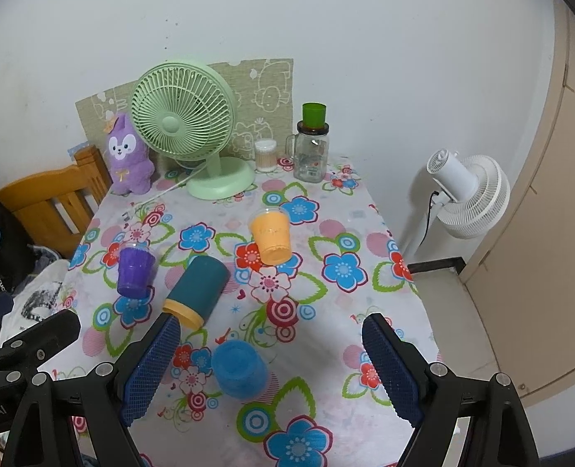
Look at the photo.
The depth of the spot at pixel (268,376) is 30.9 centimeters.
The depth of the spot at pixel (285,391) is 29.4 centimeters.
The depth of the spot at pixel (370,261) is 45.4 centimeters.
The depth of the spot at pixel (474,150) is 75.4 centimeters.
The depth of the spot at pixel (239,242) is 48.3 centimeters.
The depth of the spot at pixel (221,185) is 58.3 centimeters.
